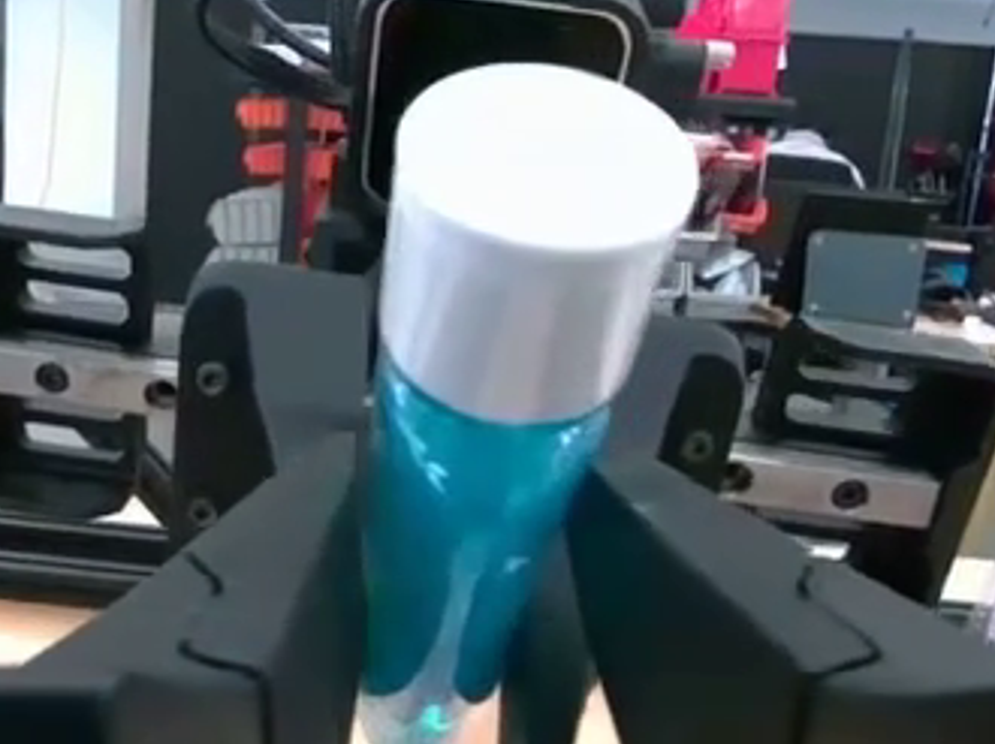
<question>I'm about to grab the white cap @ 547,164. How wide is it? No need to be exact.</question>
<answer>Maybe 2 cm.</answer>
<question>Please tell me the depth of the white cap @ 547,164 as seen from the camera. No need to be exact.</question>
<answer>Approximately 7 cm.</answer>
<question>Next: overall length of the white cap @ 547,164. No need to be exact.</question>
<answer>Best guess, 3 cm.</answer>
